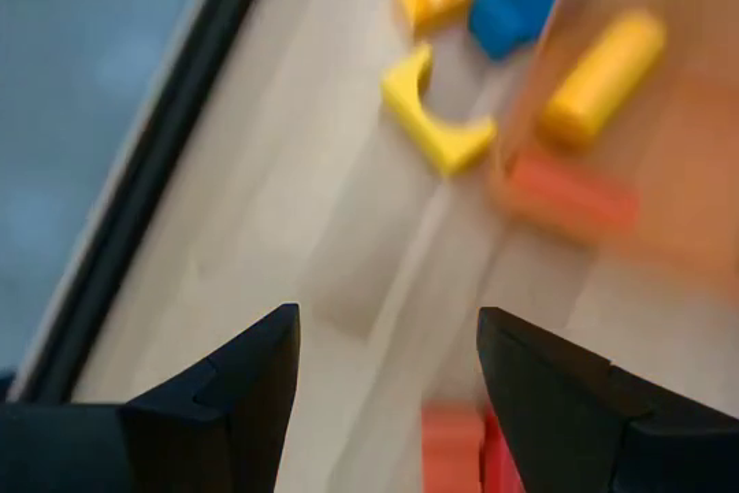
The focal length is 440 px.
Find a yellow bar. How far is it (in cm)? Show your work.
Pixel: (615, 63)
Edge pixels: (581, 58), (627, 95)
Apparent span = √((627 - 581)² + (95 - 58)²) = 59 px
Actual span ≈ 2.9 cm
Depth = focal length · actual span / apparent span = 440 · 2.9 / 59 = 21.6 cm
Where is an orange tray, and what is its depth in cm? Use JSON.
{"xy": [679, 151], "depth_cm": 23.5}
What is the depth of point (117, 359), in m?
0.27
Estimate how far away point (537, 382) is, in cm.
7.8
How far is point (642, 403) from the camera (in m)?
0.06
